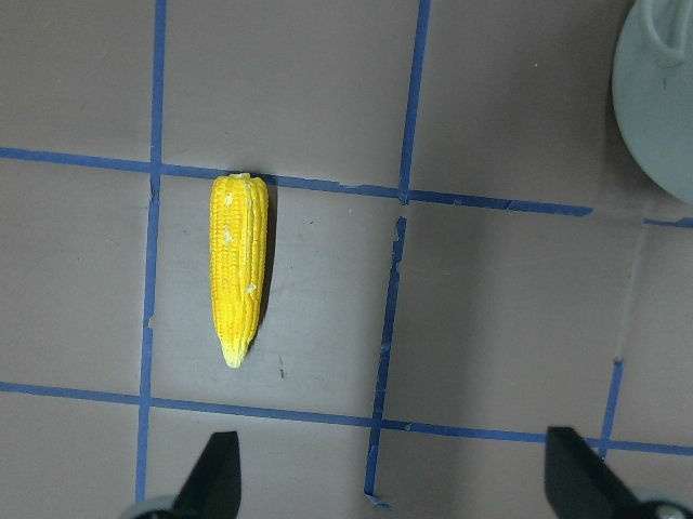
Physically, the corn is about 188mm in length.
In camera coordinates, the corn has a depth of 444mm.
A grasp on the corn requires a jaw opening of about 48mm.
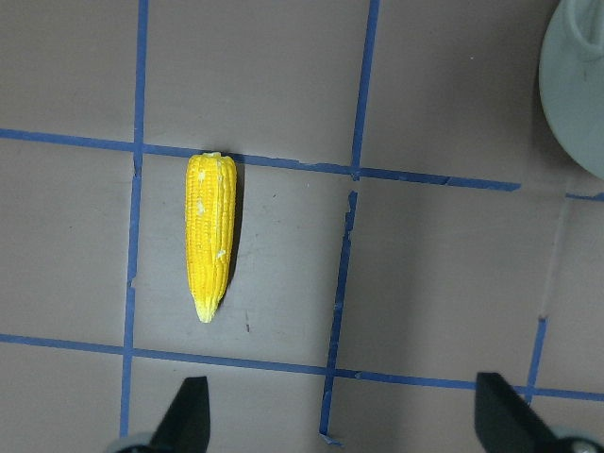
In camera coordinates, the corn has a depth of 443mm.
